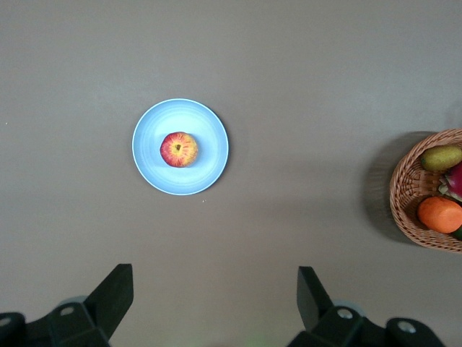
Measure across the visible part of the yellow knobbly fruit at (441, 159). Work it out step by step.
Actual size ≈ 4.6 cm
Edge pixels: (440, 146), (442, 170)
Size in the image = sqrt((442 - 440)^2 + (170 - 146)^2) = 24 px
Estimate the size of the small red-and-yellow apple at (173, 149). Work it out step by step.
Actual size ≈ 7.0 cm
Edge pixels: (160, 149), (197, 149)
Size in the image = 197 - 160 = 37 px
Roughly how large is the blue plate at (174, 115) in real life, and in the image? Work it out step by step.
Actual size ≈ 19.8 cm
Edge pixels: (180, 98), (180, 194)
Size in the image = 194 - 98 = 96 px
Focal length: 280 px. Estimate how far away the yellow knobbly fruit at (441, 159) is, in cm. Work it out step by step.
Depth = focal length * actual size / size in the image = 280 * 4.6 / 24 = 53.7 cm
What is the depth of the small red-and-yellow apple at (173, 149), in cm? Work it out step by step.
Depth = focal length * actual size / size in the image = 280 * 7.0 / 37 = 53.0 cm
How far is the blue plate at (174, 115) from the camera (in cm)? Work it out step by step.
Depth = focal length * actual size / size in the image = 280 * 19.8 / 96 = 57.8 cm
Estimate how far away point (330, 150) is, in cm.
59.8
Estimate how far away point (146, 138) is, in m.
0.58
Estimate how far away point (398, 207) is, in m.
0.56
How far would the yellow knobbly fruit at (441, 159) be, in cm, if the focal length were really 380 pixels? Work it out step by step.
Depth = focal length * actual size / size in the image = 380 * 4.6 / 24 = 72.8 cm
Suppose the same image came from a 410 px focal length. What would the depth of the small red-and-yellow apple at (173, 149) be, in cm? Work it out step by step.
Depth = focal length * actual size / size in the image = 410 * 7.0 / 37 = 77.6 cm
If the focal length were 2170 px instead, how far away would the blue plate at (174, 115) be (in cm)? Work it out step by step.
Depth = focal length * actual size / size in the image = 2170 * 19.8 / 96 = 447.6 cm
